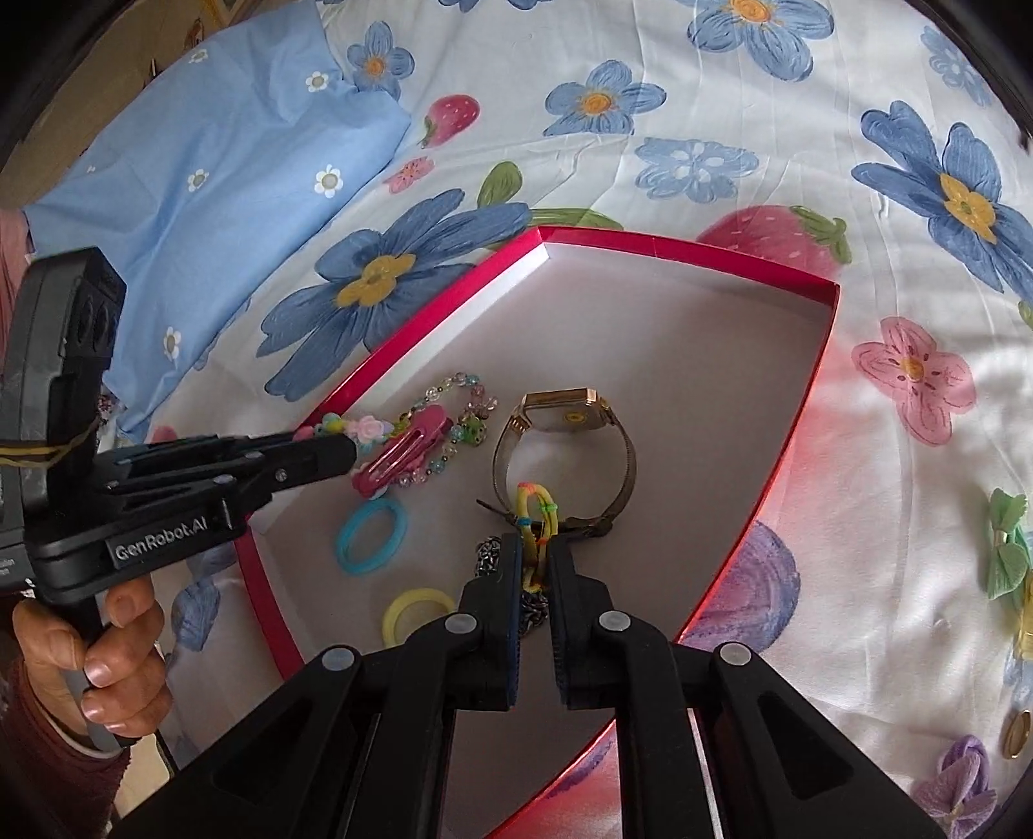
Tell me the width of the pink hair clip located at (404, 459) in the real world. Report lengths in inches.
0.8 in.
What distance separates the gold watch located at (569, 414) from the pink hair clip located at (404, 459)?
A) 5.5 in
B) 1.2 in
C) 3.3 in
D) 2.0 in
C
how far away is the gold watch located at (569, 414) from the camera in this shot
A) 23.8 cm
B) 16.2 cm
B
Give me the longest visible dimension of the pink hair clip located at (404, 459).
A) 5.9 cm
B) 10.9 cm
A
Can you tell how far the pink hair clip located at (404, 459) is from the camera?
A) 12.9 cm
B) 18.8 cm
B
